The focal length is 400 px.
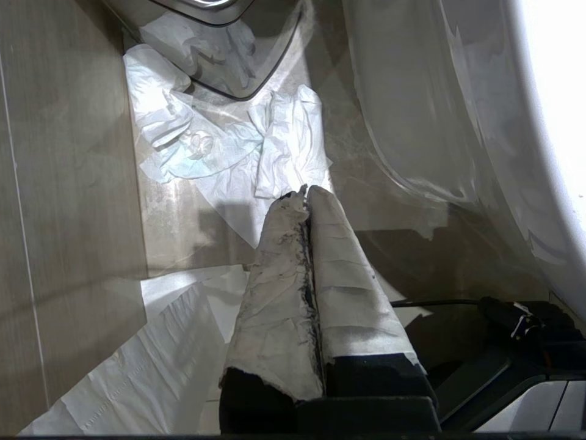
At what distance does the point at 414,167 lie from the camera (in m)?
0.584

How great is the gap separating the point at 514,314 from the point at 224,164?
1.363ft

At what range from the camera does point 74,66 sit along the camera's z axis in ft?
1.401

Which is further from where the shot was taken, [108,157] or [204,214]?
[204,214]

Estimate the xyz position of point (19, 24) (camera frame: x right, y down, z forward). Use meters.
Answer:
(-0.243, -0.174, 0.339)

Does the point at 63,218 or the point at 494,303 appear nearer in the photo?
the point at 63,218

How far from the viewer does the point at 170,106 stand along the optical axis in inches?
21.66

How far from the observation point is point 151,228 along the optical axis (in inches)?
23.26

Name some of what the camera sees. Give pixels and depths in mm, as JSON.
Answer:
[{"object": "steel waste bin", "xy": [215, 55], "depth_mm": 531}]

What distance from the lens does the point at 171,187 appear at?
0.586 metres

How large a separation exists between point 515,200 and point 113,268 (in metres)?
0.439

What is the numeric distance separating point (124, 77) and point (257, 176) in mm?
237

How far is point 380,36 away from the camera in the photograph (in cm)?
52.6

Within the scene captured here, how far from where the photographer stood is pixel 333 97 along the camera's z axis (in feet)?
1.933

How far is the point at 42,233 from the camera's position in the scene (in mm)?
351

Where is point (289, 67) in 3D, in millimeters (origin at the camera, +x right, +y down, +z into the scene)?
(-7, -220, 581)

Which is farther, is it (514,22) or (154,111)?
(154,111)

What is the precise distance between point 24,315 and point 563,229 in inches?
14.92
